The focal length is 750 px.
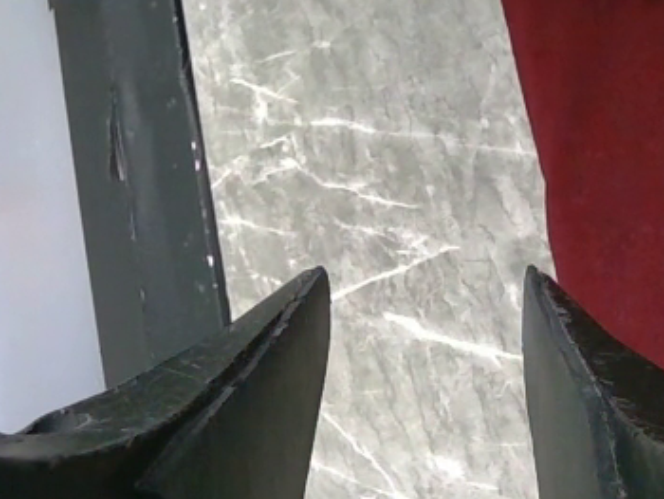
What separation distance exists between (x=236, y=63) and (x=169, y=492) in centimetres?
34.3

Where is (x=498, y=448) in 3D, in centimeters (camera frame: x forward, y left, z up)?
(28.8, -6.4, -7.7)

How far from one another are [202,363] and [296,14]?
287mm

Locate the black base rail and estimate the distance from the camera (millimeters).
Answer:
(141, 183), 447 millimeters

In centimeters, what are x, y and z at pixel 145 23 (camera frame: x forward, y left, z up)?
(44.3, 10.7, 13.1)

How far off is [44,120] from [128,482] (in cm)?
50.4

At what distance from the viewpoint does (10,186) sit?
22.14 inches

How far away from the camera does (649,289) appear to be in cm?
23.7

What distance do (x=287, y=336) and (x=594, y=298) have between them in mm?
165

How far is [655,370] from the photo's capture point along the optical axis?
0.301 ft

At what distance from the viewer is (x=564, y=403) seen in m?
0.093

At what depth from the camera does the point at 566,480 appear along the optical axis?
93 millimetres

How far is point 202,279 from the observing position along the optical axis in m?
0.413

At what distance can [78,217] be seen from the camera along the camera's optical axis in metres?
0.496

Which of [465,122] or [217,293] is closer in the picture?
[465,122]

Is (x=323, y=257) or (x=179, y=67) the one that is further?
(x=179, y=67)

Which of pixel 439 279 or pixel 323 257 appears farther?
pixel 323 257

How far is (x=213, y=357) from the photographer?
0.342ft
